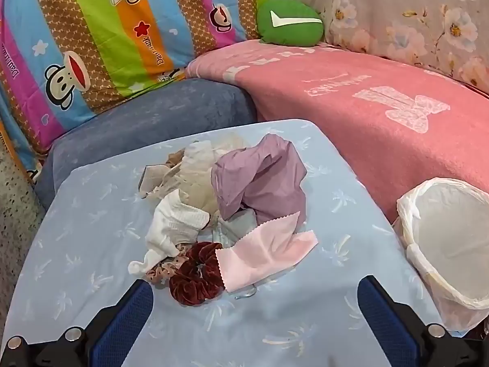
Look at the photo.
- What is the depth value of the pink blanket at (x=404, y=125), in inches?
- 17.4 inches
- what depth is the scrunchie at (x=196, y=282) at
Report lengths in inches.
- 10.9 inches
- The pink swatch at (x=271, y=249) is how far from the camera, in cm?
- 28.1 centimetres
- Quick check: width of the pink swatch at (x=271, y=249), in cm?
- 5.6 centimetres
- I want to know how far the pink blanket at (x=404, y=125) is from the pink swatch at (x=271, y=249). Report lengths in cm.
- 40.5 centimetres
